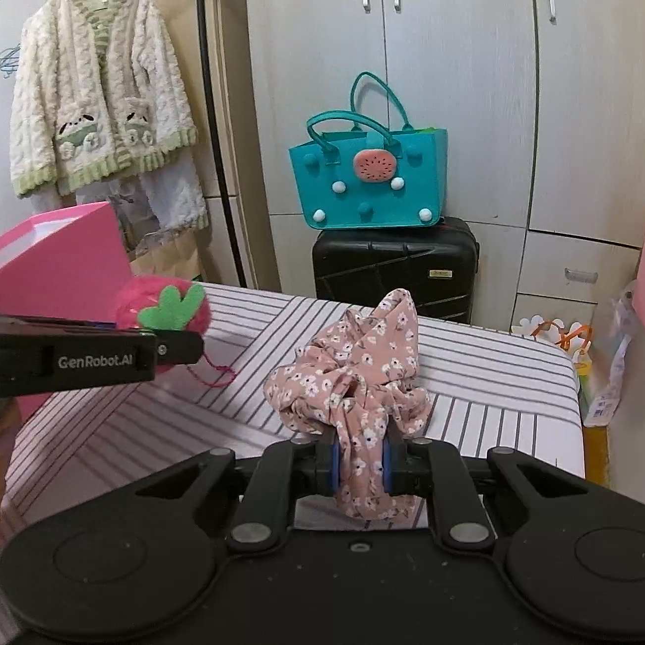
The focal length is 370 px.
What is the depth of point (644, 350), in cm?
72.8
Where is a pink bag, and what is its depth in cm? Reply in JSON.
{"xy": [62, 263], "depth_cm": 21.3}
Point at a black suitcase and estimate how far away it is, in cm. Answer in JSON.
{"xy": [357, 265], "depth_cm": 76.2}
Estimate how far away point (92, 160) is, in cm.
67.6
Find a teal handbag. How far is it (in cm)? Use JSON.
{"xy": [377, 177], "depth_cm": 67.1}
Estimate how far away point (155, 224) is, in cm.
120.9
